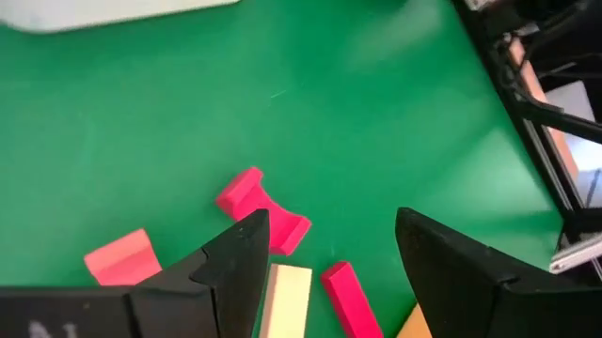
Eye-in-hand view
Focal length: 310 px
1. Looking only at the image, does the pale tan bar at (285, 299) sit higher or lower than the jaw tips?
The pale tan bar at (285, 299) is lower in the image.
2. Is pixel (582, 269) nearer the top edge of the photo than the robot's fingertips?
No.
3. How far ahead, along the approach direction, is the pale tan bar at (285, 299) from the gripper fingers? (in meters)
The axial distance from the jaws to the pale tan bar at (285, 299) is 0.079 meters.
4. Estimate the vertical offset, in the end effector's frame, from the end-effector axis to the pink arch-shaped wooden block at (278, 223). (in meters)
The up/down offset of the pink arch-shaped wooden block at (278, 223) from the tool axis, in the end effector's frame, is 0.057 meters down.
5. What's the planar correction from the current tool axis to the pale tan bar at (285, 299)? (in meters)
Aligning the claw with the pale tan bar at (285, 299) in the tool frame takes 0.024 meters left and 0.107 meters down.
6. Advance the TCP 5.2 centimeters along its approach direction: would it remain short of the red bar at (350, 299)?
Yes.
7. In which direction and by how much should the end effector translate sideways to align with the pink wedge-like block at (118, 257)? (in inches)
Laterally, the pink wedge-like block at (118, 257) lies away from the gripper tips by 4.2 inches left.
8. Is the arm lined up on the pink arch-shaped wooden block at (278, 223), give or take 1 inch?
No.
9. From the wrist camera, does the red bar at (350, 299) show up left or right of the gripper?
Relative to my fingers, the red bar at (350, 299) is on my right.
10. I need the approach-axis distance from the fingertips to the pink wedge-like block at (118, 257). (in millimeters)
Moving straight along its axis, the tool tip reaches the level of the pink wedge-like block at (118, 257) after 37 millimeters.
